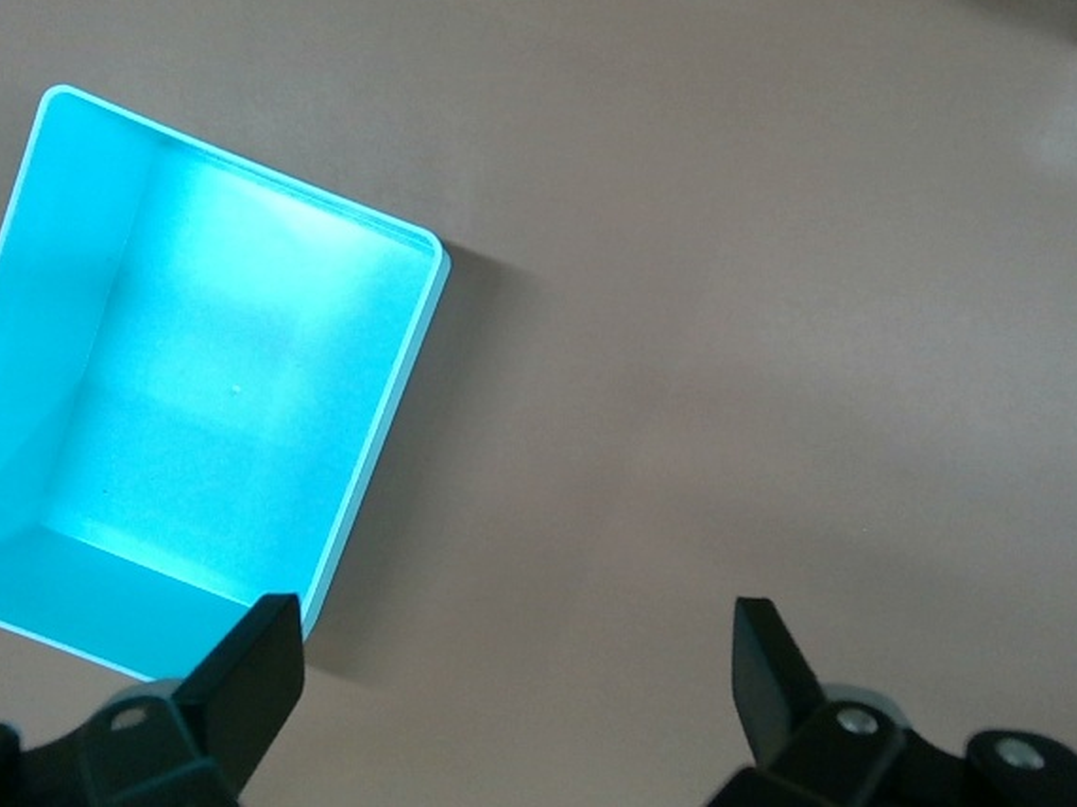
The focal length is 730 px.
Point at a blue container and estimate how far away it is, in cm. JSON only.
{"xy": [199, 329], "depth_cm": 52.1}
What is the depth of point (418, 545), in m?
0.538
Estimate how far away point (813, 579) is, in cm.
53.8
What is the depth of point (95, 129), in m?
0.446
